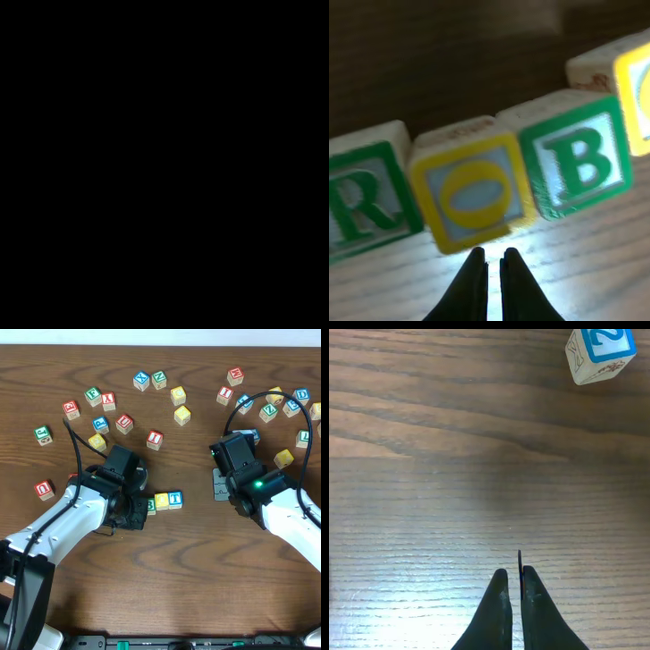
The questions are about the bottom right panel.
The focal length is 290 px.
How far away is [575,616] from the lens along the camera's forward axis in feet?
0.594

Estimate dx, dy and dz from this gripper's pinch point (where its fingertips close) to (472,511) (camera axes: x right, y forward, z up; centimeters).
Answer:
(-1.6, 9.1, 2.1)

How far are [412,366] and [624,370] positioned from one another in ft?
0.473

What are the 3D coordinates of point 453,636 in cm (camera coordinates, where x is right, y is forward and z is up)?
(-2.2, 18.0, -9.0)

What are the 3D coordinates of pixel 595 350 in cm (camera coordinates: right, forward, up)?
(6.2, 16.3, 8.1)

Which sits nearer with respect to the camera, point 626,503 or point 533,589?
point 533,589

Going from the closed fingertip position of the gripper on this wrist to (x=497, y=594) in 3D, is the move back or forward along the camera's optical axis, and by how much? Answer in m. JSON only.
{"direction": "back", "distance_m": 0.020}

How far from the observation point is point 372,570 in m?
0.182

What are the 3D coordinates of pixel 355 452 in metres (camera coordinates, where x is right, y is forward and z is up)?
(-0.084, 0.188, 0.024)

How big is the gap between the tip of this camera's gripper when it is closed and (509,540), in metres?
0.090

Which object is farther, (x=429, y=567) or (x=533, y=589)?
(x=429, y=567)

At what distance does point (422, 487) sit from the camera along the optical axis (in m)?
0.187

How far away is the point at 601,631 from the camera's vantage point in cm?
18.1

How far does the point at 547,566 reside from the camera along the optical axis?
0.184m

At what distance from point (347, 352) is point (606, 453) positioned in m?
0.184

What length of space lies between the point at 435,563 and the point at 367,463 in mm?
76

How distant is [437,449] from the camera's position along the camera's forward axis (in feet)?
0.619

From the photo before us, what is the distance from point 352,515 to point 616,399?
0.622 ft

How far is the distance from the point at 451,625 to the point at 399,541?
6.1 centimetres

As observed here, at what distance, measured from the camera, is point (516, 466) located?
188mm

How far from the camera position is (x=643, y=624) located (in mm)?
181

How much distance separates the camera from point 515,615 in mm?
181

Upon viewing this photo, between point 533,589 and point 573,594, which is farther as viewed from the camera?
point 573,594

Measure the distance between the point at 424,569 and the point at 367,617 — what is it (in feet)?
0.145

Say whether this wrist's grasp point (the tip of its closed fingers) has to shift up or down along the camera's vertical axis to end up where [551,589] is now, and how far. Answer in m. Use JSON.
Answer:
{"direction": "down", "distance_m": 0.030}
